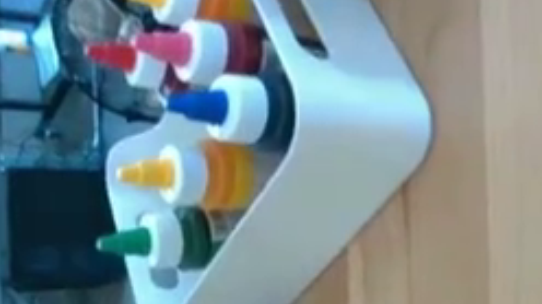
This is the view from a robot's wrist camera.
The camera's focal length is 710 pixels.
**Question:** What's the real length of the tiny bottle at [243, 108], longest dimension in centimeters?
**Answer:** ~4.8 cm

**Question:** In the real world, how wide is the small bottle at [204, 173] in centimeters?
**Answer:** ~2.5 cm

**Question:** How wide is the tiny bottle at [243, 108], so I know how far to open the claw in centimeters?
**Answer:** ~2.6 cm

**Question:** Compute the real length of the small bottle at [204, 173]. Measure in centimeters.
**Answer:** ~6.4 cm

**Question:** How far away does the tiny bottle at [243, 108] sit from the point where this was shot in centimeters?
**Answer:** ~28.3 cm

